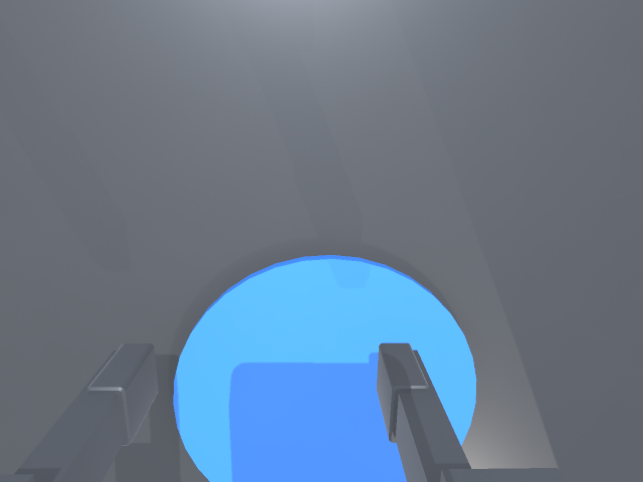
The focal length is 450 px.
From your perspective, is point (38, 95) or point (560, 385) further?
point (560, 385)

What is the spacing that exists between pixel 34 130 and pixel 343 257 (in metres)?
0.09

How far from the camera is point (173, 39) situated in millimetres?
115

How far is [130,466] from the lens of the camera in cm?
14.7

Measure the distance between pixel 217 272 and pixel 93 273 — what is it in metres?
0.04

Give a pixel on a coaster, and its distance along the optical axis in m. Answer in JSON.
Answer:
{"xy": [311, 373], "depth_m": 0.137}

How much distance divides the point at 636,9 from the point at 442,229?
0.249 feet

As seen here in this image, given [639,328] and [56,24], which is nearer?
[56,24]

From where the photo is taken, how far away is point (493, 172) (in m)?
0.13

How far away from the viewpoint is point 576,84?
122 millimetres

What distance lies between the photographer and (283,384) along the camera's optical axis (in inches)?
5.41

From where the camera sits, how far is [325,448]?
144 millimetres

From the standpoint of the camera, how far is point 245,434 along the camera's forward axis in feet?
0.46

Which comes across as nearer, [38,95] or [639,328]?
[38,95]

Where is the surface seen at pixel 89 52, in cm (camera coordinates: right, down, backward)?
(-5.9, -4.8, -11.4)

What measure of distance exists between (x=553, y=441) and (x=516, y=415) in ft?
0.06

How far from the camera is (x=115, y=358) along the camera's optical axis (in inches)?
4.17

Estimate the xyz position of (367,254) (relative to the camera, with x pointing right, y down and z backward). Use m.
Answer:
(0.014, 0.004, -0.132)
